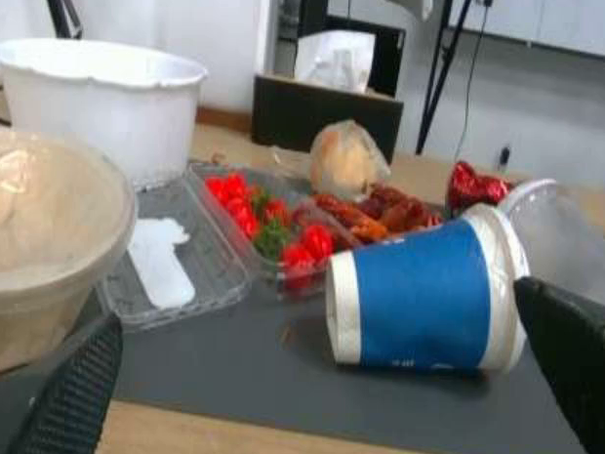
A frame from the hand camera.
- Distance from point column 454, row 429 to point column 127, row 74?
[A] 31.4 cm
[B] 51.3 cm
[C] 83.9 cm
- [B]
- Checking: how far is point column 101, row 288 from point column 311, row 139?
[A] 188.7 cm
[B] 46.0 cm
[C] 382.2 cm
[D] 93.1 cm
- [B]
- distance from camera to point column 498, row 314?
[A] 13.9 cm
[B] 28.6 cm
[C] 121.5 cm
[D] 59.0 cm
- [B]
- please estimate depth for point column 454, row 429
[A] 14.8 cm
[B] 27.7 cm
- [B]
